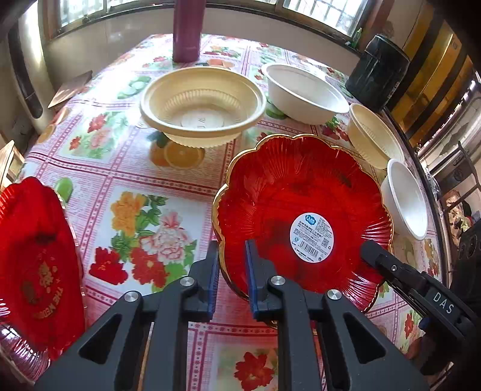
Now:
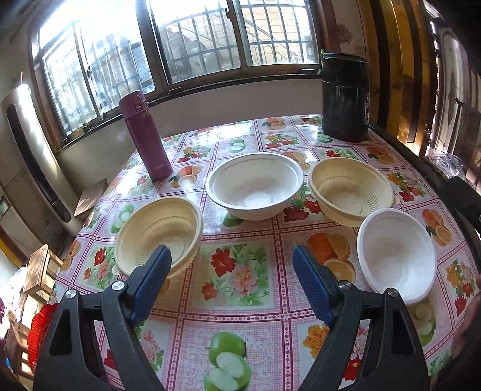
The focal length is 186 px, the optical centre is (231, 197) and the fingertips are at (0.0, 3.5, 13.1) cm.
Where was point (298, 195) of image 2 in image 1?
[331, 120]
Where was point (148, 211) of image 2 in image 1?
[184, 76]
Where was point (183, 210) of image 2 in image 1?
[230, 86]
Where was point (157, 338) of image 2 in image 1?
[186, 224]
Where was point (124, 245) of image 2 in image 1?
[150, 101]
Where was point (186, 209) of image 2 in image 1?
[237, 85]
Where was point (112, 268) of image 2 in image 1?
[116, 133]
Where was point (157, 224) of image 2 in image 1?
[191, 93]
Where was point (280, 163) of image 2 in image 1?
[323, 88]
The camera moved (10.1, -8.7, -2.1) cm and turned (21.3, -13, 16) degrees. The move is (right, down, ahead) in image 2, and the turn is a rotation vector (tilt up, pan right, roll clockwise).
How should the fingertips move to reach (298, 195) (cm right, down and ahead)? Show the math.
Same point in image 1: (331, 120)
Lens distortion: too large to triangulate
Estimated depth ≈ 30.6 cm
Right of the camera ≈ 11.6 cm
Down from the camera ≈ -0.3 cm
Offset = (right, down, depth) - fingertips = (11.6, -0.3, 30.6) - (0.0, 3.5, 13.1) = (11.6, -3.8, 17.5) cm
Between the fingers? no
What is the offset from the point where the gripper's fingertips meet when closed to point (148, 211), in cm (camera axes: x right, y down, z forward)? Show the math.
Same point in image 1: (184, 76)
Lens distortion: noticeable, but triangulation still works here
Without the rotation = (184, 76) rotated by (-21.3, 13, -16) degrees = (213, 169)
Shift in x = 213 - 148 = 65 px
Pixels from centre = 213 - 231 = -18 px
Depth = (focal length · move right - pixels from centre · move ahead) / shift = (186 · 10.1 - (-18) · (-2.1)) / 65 = (1878.6 - 37.8) / 65 = 1840.8 / 65 = 28.3 cm
Right of the camera ≈ -13.6 cm
Down from the camera ≈ 2.4 cm
Offset = (right, down, depth) - fingertips = (-13.6, 2.4, 28.3) - (0.0, 3.5, 13.1) = (-13.6, -1.1, 15.2) cm
Between the fingers? no
